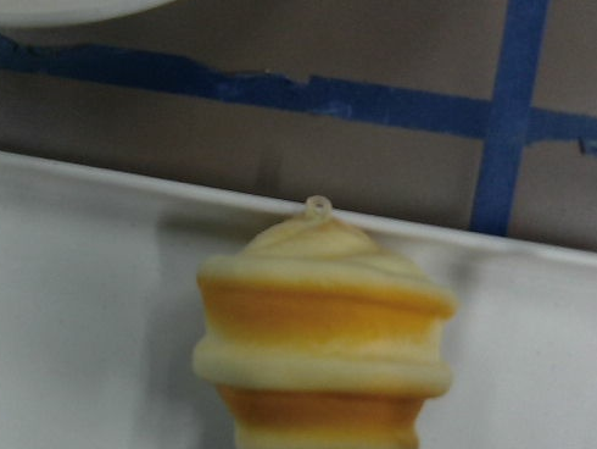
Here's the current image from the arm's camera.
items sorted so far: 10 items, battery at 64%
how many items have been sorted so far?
10 items
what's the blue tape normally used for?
masking or marking off areas
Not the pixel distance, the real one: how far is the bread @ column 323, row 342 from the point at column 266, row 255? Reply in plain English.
approx 21 mm
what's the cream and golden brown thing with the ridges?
it looks like a toy or fake bread roll shaped like a spiral pastry.
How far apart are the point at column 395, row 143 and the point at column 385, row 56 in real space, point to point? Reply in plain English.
Roughly 22 mm in a straight line.
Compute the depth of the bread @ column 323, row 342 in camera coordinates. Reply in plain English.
Maybe 110 mm.
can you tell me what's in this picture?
a ridged, bread-like thing with a little loop on its end lies on a white surface, with strips of blue tape on a brownish surface behind it.
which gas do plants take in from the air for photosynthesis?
carbon dioxide
